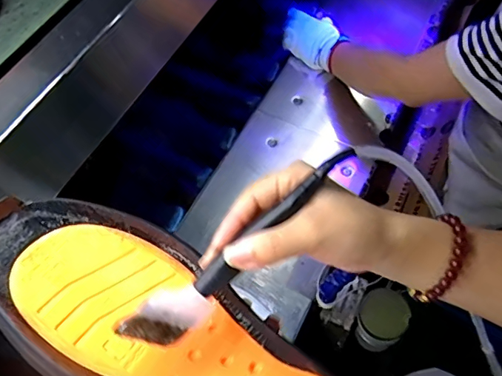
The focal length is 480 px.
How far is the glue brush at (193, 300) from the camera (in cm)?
29.0
